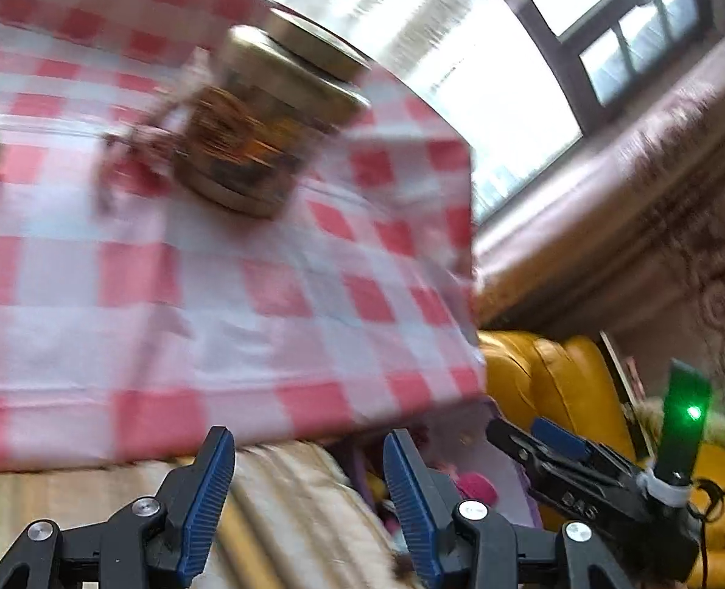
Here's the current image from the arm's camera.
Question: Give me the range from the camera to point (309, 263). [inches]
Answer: Close to 13.6 inches.

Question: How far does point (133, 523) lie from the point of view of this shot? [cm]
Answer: Somewhere near 5.7 centimetres.

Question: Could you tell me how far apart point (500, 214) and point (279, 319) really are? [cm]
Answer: I'd say 152.3 centimetres.

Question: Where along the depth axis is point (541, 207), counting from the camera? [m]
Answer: Estimated at 1.188 metres.

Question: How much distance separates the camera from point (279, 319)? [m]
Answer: Around 0.277 metres.

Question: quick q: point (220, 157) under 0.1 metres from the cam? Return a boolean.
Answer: false

